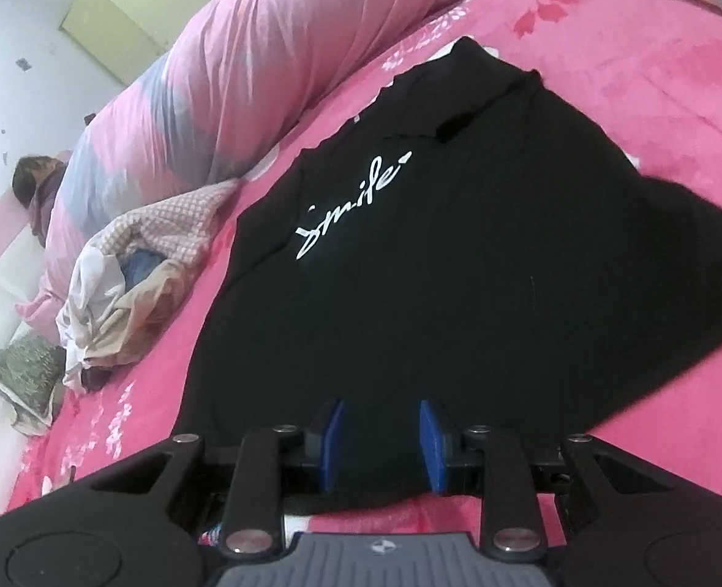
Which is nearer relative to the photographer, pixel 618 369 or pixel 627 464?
pixel 627 464

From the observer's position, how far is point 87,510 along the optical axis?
0.187 ft

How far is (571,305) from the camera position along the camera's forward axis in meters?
0.201

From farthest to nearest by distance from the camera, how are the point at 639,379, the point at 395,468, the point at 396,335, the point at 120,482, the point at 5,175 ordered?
the point at 5,175, the point at 396,335, the point at 395,468, the point at 639,379, the point at 120,482

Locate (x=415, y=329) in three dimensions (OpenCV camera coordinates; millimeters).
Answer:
(32, 21, 270)

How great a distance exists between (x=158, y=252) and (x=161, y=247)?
0.012 metres

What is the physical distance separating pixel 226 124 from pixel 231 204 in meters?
0.154

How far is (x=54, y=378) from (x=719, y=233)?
4.071 feet

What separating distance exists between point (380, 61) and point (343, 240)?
0.490 meters

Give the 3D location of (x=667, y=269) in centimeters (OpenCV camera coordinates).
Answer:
(13.3, -1.1, 16.8)

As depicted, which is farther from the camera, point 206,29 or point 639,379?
point 206,29

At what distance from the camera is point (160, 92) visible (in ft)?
2.482

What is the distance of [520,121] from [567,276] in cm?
18.5

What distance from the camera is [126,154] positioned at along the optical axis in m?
0.786

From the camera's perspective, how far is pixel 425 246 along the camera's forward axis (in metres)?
0.313

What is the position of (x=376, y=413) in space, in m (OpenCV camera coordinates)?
(0.008, 0.067, 0.249)

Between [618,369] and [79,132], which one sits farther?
[79,132]

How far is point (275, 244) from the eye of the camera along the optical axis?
0.548m

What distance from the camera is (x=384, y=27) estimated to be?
0.730m

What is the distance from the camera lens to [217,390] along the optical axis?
1.327 ft

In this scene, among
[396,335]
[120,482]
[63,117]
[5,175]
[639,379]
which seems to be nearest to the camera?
[120,482]

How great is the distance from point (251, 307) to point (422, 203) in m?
0.210

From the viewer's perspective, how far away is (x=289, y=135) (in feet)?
2.722
